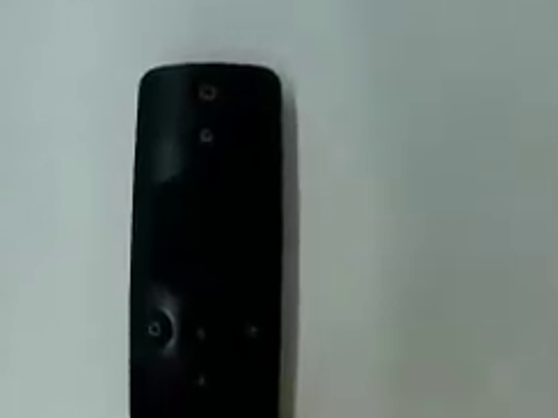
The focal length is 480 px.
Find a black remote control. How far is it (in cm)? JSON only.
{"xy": [209, 138], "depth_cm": 11.6}
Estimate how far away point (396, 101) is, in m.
0.130
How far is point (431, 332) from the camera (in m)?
0.123
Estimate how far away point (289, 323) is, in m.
0.129
